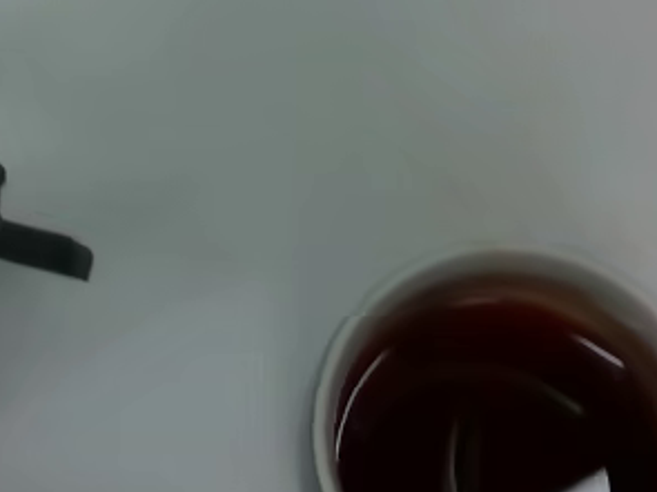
1. What is the distance between the camera and the spot at pixel (x=81, y=185)? Answer in a sentence.
The estimated depth of the spot at pixel (x=81, y=185) from the camera is 0.378 m.
2. Depth reading at the spot at pixel (x=439, y=319)? Answer in a sentence.
Measured from the camera, the spot at pixel (x=439, y=319) is 0.349 m away.
3. Distance of the spot at pixel (x=183, y=259) from the lens? Answer in a sentence.
The distance between the lens and the spot at pixel (x=183, y=259) is 0.371 m.
4. If you stretched a string from the spot at pixel (x=439, y=319) straight to the spot at pixel (x=257, y=172), how long would it be? Answer in a sentence.
The estimated distance from the spot at pixel (x=257, y=172) to the spot at pixel (x=439, y=319) is 0.068 m.
5. Give me the range from the camera to the spot at pixel (x=257, y=172). Answer in a sentence.
The spot at pixel (x=257, y=172) sits 0.377 m from the camera.
6. What depth would a depth sensor at the camera report for the spot at pixel (x=368, y=159)? Answer in a sentence.
The distance from the camera to the spot at pixel (x=368, y=159) is 0.376 m.
7. Compute the depth of the spot at pixel (x=384, y=375) in camera coordinates. Answer in a sentence.
The camera sees the spot at pixel (x=384, y=375) at a depth of 0.348 m.
8. Now find how far the spot at pixel (x=81, y=185) is from the spot at pixel (x=183, y=259). Answer in a sentence.
Taking depth into account, the spot at pixel (x=183, y=259) and the spot at pixel (x=81, y=185) are 0.037 m apart.
